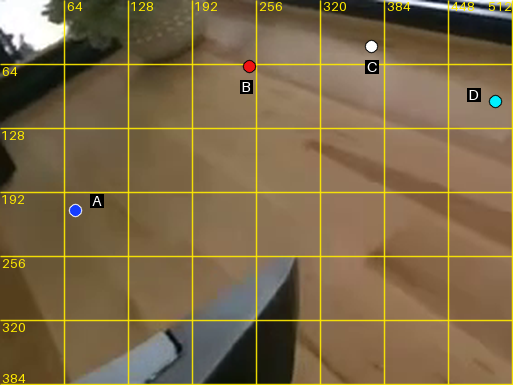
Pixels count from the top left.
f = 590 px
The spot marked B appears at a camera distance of 0.518 meters.
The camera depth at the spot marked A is 0.451 meters.
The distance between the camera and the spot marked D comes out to 0.329 meters.
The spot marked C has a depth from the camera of 0.451 meters.
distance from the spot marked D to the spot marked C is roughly 0.145 meters
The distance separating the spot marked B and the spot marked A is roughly 0.183 meters.
